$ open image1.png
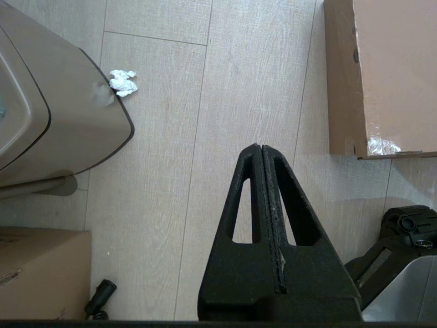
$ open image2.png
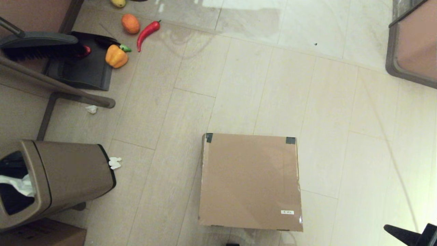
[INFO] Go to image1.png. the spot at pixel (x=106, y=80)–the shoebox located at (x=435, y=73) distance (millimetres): 601
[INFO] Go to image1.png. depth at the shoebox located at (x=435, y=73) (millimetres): 455
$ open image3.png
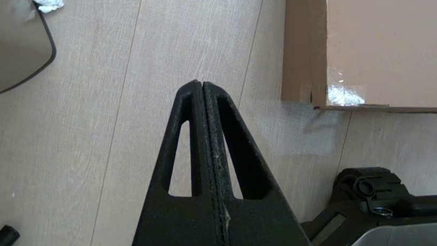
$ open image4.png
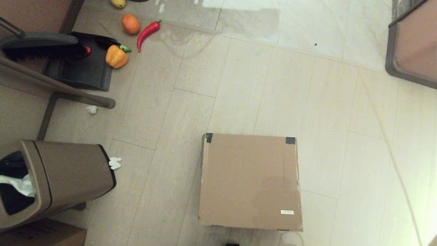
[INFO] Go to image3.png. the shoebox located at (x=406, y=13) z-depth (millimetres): 512
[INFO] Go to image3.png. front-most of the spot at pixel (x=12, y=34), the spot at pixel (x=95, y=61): spot at pixel (x=12, y=34)
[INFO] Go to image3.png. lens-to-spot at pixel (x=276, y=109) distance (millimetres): 666
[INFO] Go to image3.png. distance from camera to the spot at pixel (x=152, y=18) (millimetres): 609
